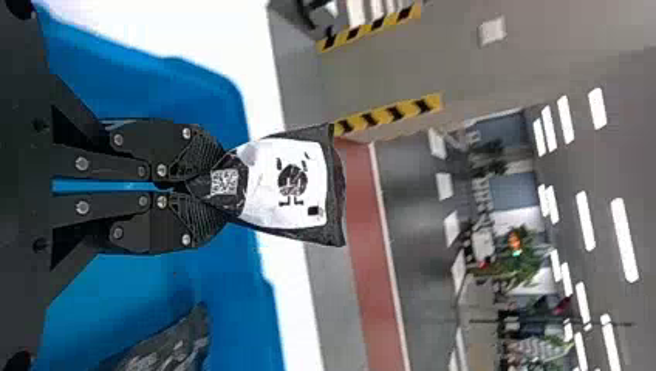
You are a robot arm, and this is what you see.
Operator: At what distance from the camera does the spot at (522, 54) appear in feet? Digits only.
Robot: 6.3
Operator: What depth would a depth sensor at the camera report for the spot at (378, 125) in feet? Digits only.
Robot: 7.9
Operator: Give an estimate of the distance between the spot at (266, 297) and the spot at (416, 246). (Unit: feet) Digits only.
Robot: 14.2
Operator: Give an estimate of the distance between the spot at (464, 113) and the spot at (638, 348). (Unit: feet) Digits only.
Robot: 19.5
